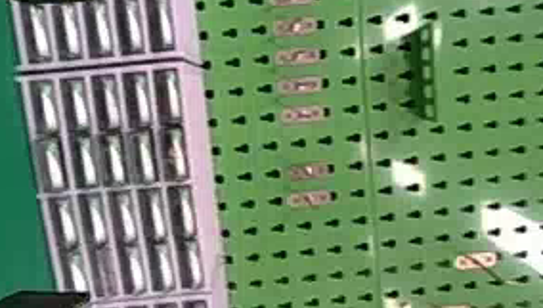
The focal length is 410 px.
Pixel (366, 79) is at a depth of 71cm.
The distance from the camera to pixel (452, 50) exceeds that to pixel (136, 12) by 15cm.
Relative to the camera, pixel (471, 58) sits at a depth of 70cm.
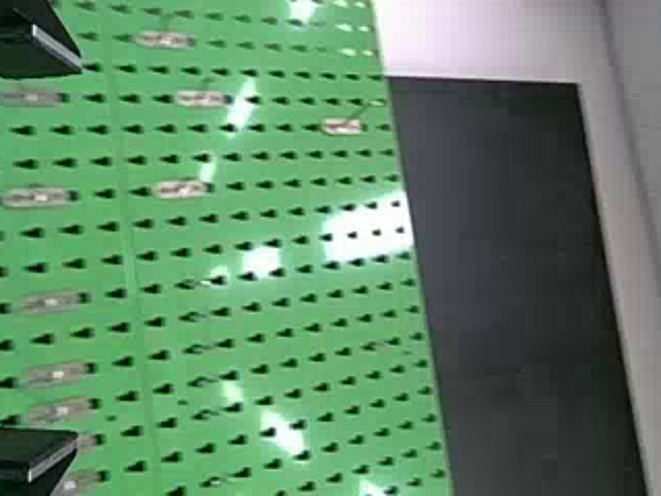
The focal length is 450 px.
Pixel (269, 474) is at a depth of 69cm.
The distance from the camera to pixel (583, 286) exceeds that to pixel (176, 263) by 44cm.
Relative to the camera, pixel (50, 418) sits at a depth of 57cm.
